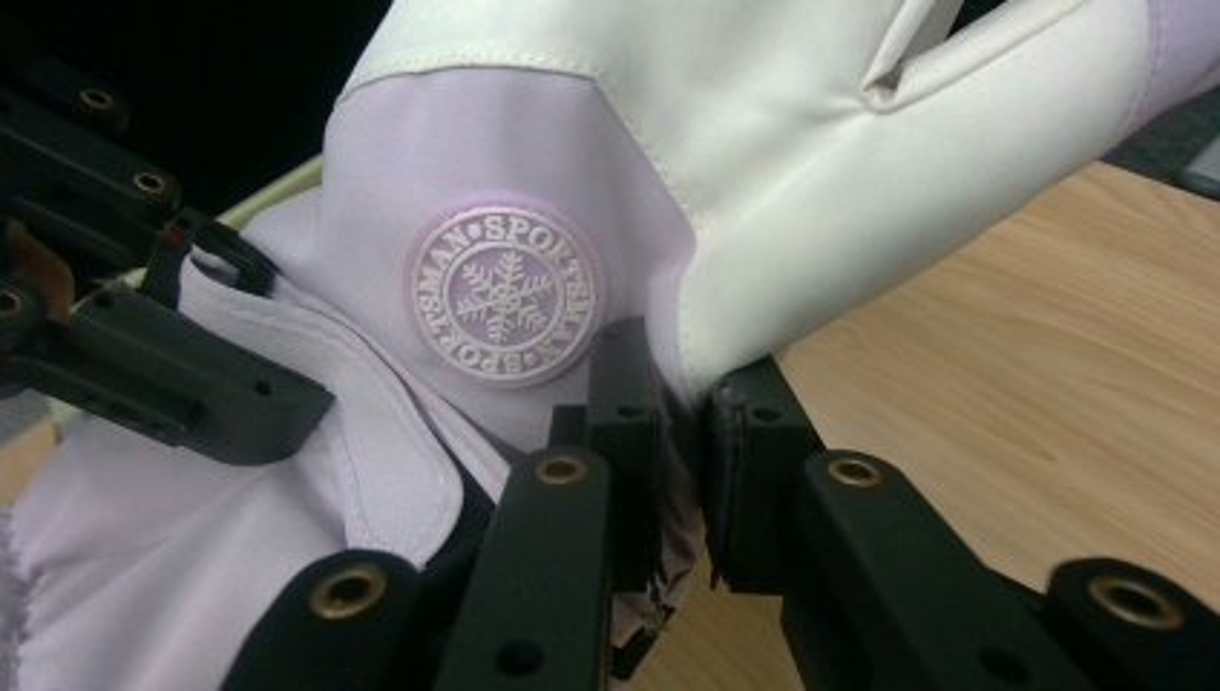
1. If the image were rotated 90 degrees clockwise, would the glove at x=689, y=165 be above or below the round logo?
below
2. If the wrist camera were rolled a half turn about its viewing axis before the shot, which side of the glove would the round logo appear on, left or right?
right
